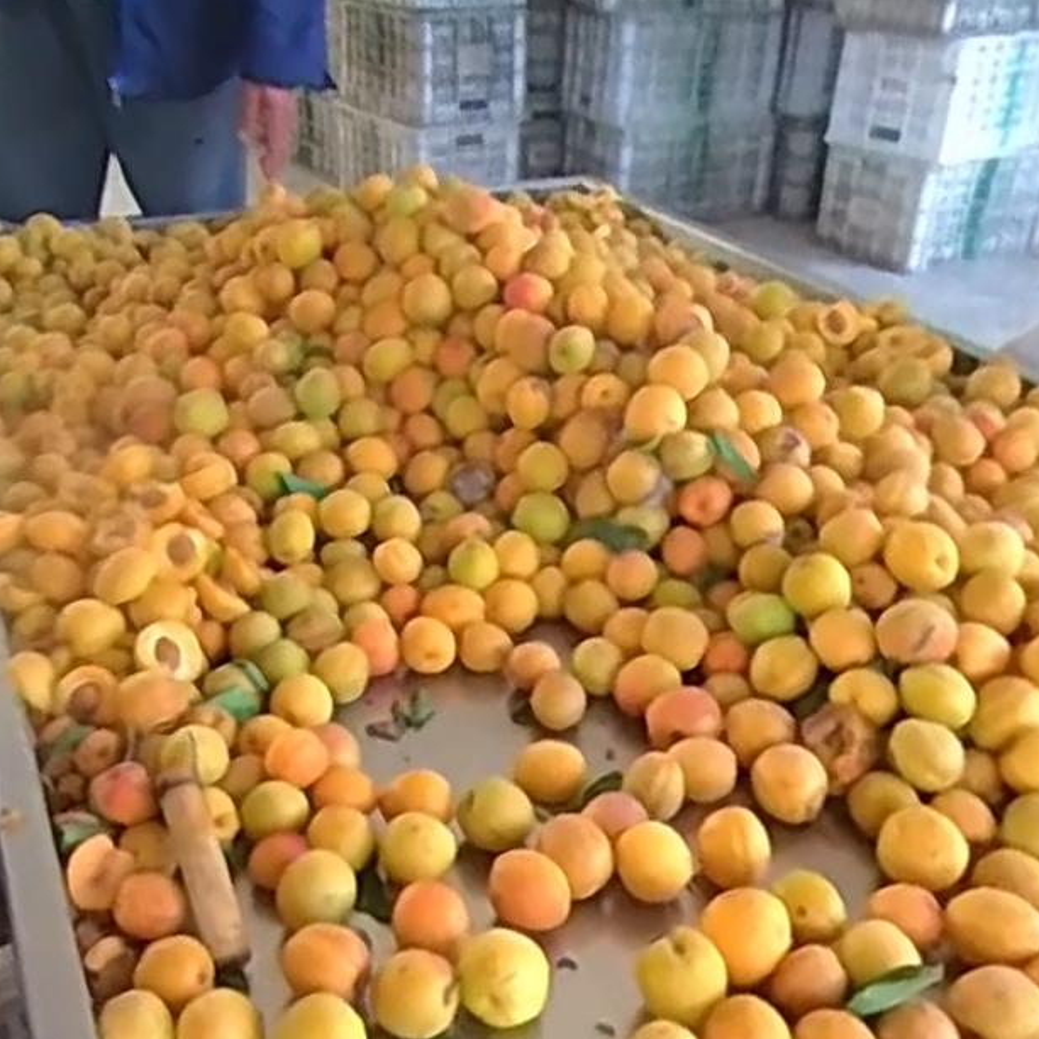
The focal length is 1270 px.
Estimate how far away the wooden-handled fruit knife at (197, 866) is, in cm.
68.6
